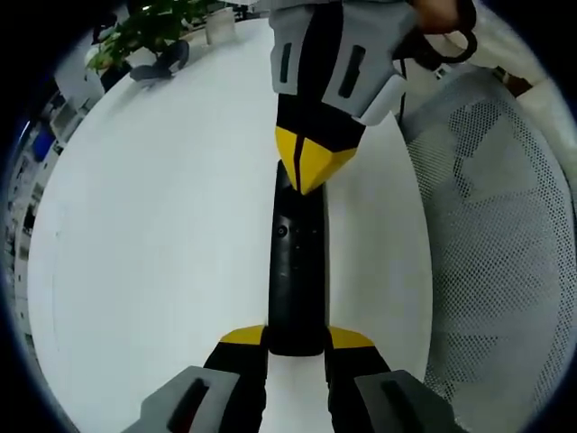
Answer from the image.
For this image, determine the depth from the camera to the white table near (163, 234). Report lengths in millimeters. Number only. 144
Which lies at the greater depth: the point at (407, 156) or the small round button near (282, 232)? point at (407, 156)
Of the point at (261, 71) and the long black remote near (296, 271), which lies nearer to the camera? long black remote near (296, 271)
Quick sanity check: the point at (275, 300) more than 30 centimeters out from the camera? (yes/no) No
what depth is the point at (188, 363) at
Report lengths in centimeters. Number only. 11.0
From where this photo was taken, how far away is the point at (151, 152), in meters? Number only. 0.177
